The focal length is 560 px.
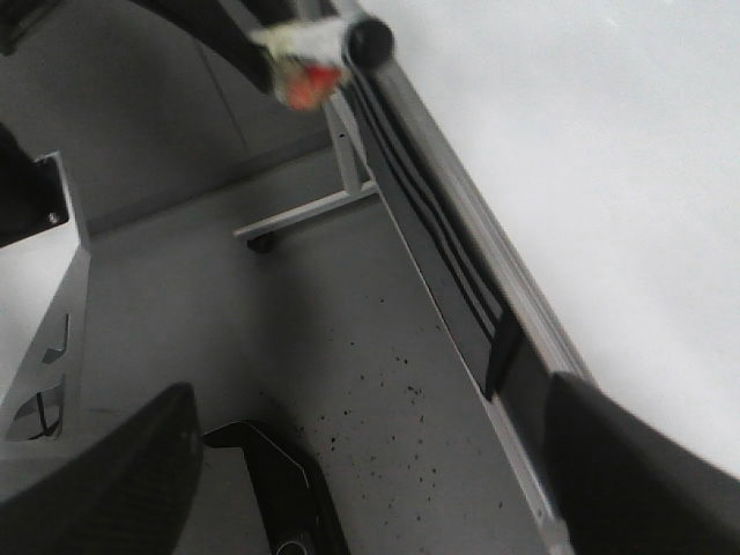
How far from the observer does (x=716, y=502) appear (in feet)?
0.227

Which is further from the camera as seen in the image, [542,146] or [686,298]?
[542,146]

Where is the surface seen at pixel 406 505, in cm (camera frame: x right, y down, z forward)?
(5.6, 42.6, 100.9)

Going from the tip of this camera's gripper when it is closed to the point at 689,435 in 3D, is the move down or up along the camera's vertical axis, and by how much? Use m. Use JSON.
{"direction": "down", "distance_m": 0.039}

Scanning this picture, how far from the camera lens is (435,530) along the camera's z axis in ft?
3.236

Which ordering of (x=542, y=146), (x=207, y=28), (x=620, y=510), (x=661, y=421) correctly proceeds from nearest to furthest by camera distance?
1. (x=620, y=510)
2. (x=207, y=28)
3. (x=661, y=421)
4. (x=542, y=146)

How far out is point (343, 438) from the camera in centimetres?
107.4

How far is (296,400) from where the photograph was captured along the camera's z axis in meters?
1.122

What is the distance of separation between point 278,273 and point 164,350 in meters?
0.287

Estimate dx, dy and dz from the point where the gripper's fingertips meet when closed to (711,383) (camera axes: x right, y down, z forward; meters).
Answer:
(0.136, 0.016, 0.114)

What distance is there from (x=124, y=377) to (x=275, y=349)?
32.2 centimetres

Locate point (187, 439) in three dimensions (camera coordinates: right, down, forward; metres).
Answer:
(-0.033, 0.031, 0.101)

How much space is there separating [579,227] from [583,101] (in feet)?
0.204

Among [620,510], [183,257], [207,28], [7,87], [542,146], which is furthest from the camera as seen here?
[183,257]

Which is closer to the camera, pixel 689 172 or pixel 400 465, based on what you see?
pixel 689 172

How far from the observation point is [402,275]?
122.5cm

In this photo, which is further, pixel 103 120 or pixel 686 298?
pixel 103 120

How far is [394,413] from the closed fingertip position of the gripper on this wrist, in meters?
1.000

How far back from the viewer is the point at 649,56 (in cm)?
25.4

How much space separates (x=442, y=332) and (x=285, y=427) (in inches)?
14.23

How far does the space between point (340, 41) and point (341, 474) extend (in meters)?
0.966

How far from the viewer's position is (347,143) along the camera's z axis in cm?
108.3

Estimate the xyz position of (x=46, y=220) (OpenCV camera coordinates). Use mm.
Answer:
(-268, -37, 467)

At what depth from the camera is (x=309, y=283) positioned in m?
1.242

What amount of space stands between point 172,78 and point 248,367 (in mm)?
575

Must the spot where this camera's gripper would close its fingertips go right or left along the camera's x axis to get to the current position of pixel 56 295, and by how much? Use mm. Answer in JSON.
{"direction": "left", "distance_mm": 259}

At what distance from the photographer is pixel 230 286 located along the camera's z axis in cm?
126.1
